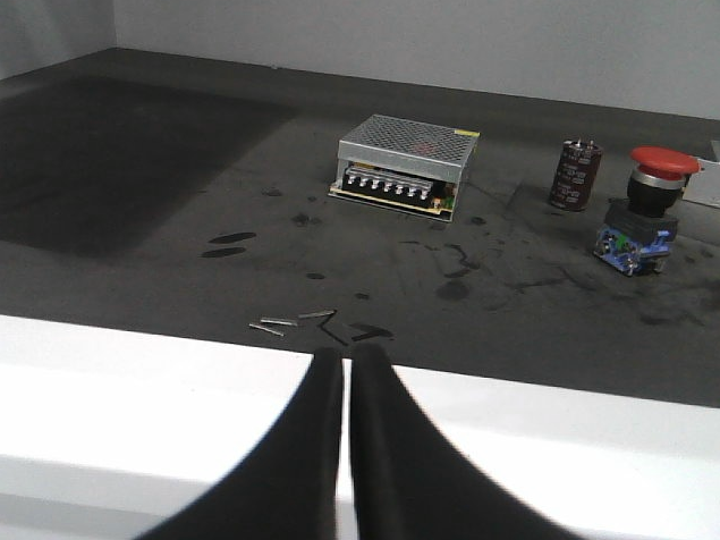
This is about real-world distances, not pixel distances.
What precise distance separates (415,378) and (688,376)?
0.497 feet

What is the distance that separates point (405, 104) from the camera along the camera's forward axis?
74.9 cm

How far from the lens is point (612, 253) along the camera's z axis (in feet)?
1.25

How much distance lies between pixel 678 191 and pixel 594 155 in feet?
0.34

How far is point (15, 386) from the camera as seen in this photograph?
20.3cm

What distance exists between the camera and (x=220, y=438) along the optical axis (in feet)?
0.63

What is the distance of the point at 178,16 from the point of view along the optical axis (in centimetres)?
85.6

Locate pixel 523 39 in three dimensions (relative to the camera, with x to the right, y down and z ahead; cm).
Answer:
(24.8, -35.2, 84.8)

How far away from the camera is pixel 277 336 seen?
0.27m

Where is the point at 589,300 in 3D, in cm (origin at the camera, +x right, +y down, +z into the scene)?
(13.4, 1.7, 33.5)

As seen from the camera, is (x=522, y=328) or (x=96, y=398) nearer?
(x=96, y=398)

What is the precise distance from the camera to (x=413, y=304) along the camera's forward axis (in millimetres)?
307

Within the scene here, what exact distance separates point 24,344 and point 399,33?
0.77 metres

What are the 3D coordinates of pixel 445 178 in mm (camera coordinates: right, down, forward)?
(62, -67, 410)

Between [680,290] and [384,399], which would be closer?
[384,399]

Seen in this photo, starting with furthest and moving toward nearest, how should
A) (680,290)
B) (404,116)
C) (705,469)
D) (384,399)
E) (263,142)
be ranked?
(404,116), (263,142), (680,290), (705,469), (384,399)

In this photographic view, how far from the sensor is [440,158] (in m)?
0.42

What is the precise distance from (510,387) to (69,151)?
40.2 centimetres

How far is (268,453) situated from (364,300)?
227mm

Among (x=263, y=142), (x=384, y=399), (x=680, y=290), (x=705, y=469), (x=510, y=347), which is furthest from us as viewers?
(x=263, y=142)

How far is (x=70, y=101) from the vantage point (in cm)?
58.5

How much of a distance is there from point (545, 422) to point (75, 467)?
0.16 metres

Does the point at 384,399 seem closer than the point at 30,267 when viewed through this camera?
Yes
